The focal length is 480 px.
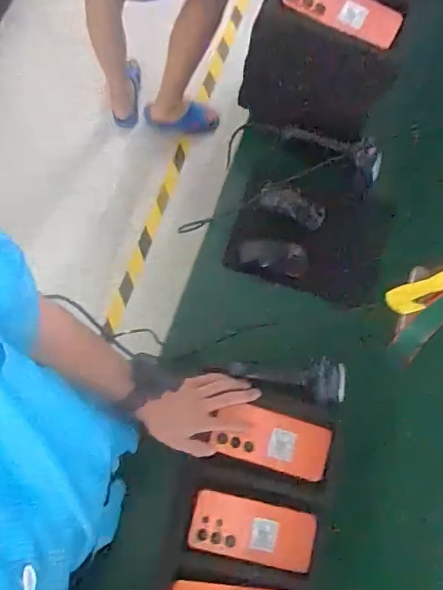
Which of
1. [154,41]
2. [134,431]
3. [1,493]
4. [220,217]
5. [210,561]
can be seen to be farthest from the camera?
[154,41]

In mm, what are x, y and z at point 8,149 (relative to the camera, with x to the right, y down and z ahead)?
(-700, -478, 1625)

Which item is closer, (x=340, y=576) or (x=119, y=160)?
(x=340, y=576)

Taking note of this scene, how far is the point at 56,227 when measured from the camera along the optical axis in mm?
1525

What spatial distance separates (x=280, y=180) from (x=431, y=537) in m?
0.565

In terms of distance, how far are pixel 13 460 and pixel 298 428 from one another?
1.483ft

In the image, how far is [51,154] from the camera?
161.1 cm

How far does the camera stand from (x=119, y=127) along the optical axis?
158.3cm

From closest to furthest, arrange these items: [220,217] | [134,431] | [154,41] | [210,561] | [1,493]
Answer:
[1,493]
[134,431]
[210,561]
[220,217]
[154,41]

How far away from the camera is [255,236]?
759 millimetres

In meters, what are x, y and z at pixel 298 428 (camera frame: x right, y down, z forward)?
(0.111, 0.193, 0.670)

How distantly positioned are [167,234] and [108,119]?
456mm

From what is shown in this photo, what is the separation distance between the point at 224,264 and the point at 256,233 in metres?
0.071

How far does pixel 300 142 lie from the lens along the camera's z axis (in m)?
0.791

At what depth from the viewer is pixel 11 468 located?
297 mm

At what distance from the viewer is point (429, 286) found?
1.592ft

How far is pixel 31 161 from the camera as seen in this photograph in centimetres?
161.5

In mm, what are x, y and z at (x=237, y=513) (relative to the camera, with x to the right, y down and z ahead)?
(23, 303, 637)

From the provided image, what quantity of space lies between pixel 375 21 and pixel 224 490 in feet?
2.308

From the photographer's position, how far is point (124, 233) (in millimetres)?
1495

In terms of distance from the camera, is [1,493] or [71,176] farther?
[71,176]

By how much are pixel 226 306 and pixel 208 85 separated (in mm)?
1240

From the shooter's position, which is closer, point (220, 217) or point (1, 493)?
point (1, 493)
